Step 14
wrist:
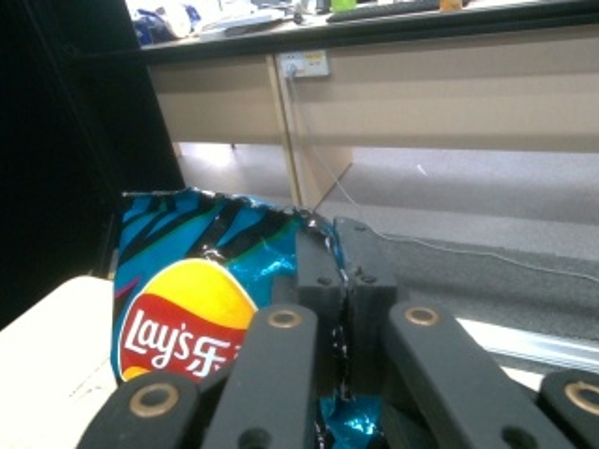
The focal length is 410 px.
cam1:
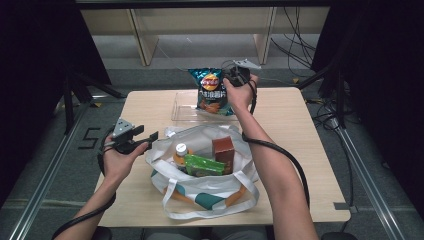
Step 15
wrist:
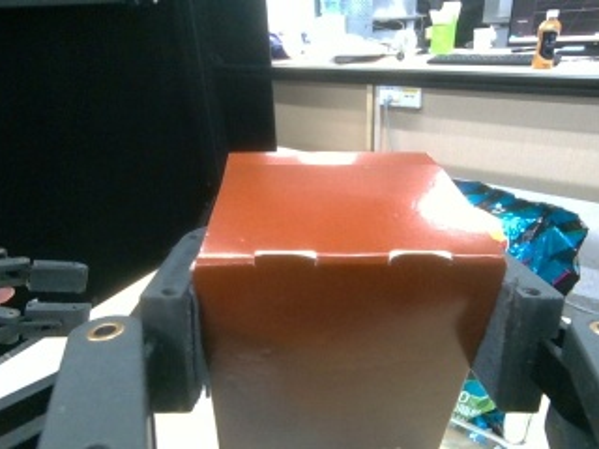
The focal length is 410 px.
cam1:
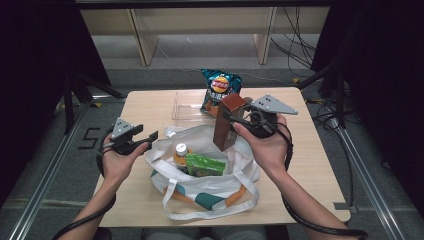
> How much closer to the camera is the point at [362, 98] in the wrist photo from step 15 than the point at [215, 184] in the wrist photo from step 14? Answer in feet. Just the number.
1.6
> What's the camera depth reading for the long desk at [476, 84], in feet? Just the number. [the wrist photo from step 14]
4.0
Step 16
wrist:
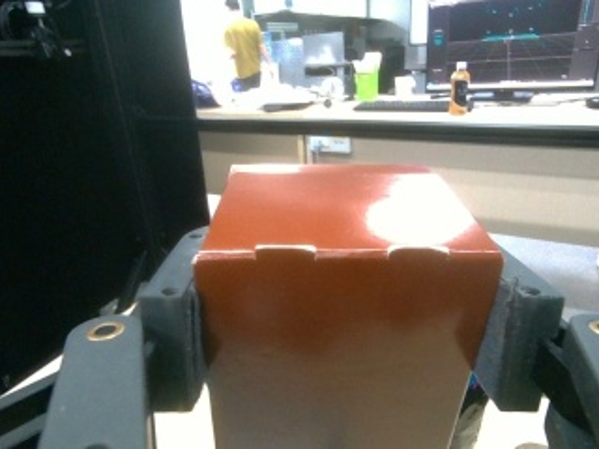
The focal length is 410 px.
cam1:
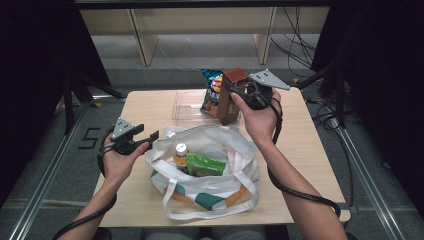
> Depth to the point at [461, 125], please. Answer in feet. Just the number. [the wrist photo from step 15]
5.0
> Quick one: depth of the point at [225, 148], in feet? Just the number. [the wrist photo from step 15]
5.1
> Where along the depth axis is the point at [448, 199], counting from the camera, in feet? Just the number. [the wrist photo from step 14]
5.7
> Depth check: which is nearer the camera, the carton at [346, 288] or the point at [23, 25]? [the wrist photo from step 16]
carton at [346, 288]
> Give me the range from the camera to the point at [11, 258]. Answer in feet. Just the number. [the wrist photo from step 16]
3.8
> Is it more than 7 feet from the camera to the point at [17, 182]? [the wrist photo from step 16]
No.
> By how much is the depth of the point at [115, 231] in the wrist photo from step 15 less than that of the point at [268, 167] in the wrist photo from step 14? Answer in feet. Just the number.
2.9
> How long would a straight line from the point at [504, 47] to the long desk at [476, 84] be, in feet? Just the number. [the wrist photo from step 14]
0.4
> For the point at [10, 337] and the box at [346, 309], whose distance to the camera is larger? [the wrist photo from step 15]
point at [10, 337]
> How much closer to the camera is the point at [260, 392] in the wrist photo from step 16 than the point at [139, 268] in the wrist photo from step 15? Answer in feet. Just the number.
4.6
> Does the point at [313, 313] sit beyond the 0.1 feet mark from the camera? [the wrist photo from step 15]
Yes.
